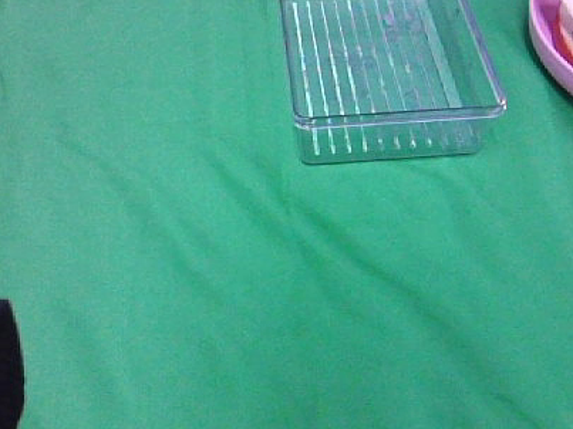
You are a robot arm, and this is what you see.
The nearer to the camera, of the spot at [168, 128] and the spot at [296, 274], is the spot at [296, 274].
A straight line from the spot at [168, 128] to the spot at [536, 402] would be 11.1 inches long.
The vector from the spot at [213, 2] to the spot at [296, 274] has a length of 10.2 inches.
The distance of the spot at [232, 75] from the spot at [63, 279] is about 7.5 inches.
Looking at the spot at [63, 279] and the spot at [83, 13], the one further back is the spot at [83, 13].
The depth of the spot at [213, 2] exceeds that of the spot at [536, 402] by 7.3 inches.
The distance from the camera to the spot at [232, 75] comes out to 19.9 inches.
